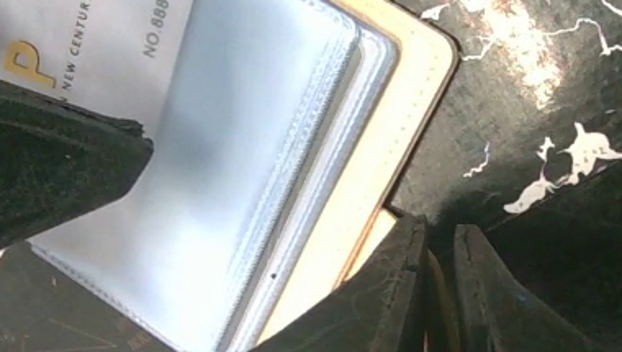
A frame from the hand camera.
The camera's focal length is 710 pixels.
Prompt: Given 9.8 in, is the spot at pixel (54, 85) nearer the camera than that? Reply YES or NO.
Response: YES

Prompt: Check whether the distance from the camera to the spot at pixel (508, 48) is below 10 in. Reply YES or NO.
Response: YES

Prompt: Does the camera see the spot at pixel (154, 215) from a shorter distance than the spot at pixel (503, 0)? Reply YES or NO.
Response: NO

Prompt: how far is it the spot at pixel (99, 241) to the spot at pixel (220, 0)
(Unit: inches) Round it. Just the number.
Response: 3

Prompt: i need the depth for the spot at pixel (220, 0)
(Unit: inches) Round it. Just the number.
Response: 6

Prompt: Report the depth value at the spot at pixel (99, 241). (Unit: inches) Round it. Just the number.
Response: 7

